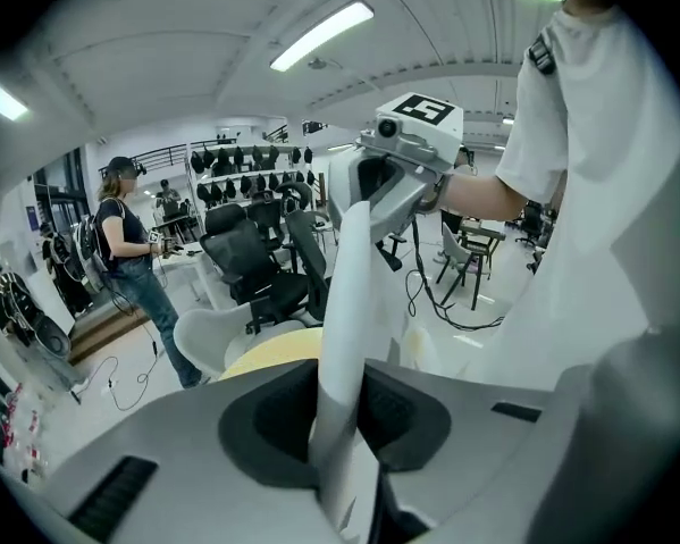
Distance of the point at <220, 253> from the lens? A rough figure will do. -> About 114 cm from the camera.
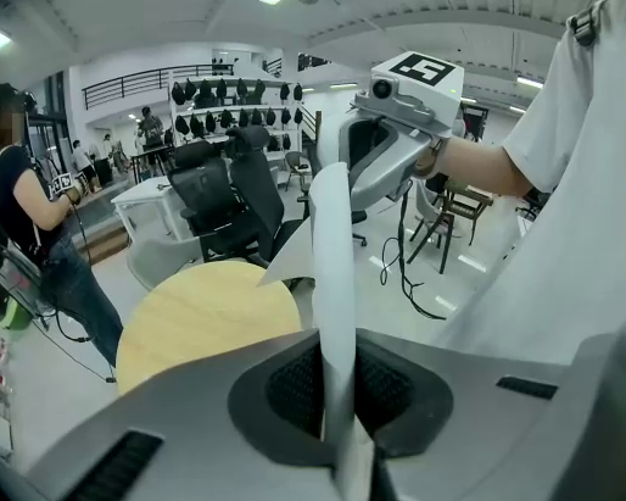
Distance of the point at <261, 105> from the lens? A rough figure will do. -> About 225 cm from the camera.
